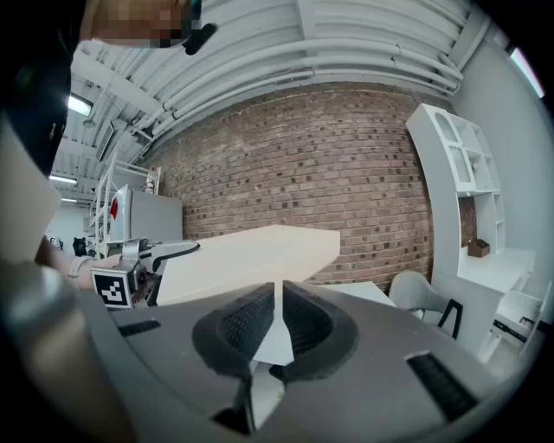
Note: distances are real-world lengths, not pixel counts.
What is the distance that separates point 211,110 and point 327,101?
1306mm

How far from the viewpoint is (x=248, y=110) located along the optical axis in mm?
1105

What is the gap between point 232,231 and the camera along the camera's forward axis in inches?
42.20

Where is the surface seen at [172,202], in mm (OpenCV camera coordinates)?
(-989, -157, 1051)

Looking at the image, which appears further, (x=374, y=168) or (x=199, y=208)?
(x=199, y=208)

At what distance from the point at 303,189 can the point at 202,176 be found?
996 mm

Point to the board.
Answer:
(252,260)

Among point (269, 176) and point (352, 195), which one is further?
point (269, 176)

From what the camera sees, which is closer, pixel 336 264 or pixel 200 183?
pixel 336 264

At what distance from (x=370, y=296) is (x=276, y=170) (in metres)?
1.064

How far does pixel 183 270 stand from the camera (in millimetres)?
148

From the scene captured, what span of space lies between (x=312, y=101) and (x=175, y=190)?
5.679ft

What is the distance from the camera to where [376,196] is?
2.630ft

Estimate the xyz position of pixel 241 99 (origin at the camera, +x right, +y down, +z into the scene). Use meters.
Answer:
(-0.397, -1.330, 1.131)

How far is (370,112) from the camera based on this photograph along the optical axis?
31.83 inches

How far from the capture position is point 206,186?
1171mm

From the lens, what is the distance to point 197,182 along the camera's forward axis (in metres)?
1.206

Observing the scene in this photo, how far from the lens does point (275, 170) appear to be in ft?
3.281
